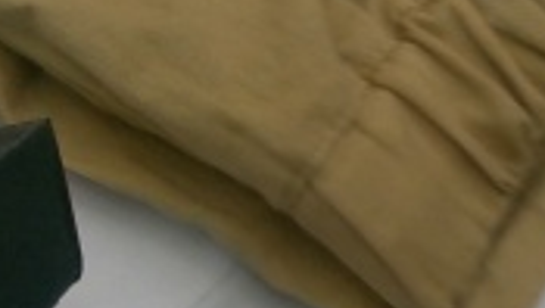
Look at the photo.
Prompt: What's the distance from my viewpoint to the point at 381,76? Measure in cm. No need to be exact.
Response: 13cm.

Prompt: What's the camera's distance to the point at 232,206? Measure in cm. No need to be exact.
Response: 14cm.

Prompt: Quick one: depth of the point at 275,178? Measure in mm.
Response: 126mm.

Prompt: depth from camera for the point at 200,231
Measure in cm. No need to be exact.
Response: 15cm.

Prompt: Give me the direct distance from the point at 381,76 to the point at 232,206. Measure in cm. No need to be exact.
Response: 4cm.

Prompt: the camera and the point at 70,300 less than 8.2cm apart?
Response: No.

